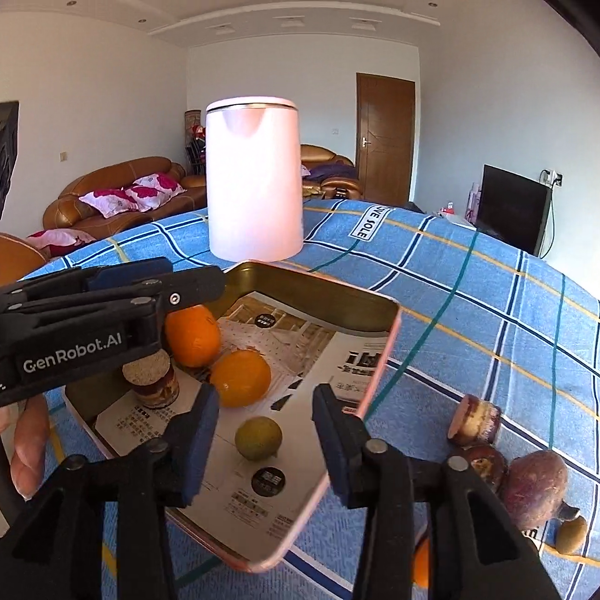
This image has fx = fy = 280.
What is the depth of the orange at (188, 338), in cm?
19.9
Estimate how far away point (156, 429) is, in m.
0.165
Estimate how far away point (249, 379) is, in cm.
16.6
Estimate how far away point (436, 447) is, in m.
0.143
